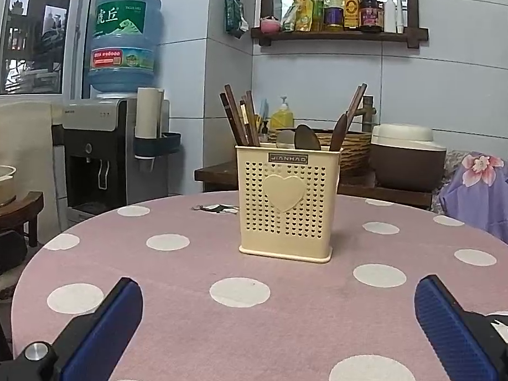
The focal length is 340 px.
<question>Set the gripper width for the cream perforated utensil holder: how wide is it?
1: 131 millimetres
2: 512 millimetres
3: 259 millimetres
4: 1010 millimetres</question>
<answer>1</answer>
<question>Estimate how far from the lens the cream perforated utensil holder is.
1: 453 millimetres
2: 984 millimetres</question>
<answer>1</answer>
